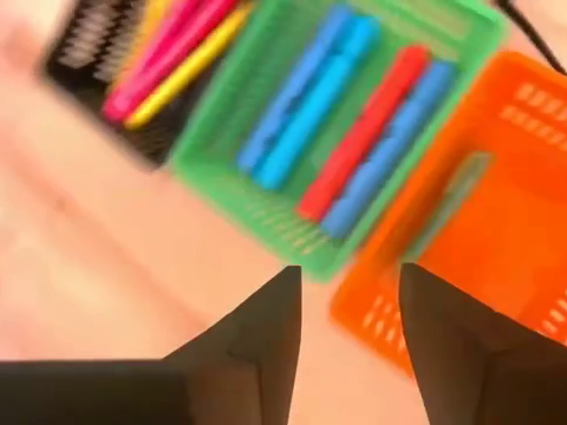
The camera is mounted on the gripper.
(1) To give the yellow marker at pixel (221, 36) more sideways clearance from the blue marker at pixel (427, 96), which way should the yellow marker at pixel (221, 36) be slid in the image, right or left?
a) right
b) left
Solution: b) left
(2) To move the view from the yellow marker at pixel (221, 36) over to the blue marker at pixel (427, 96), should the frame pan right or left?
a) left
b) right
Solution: b) right
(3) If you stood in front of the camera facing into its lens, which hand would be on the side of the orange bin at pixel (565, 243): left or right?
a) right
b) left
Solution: b) left
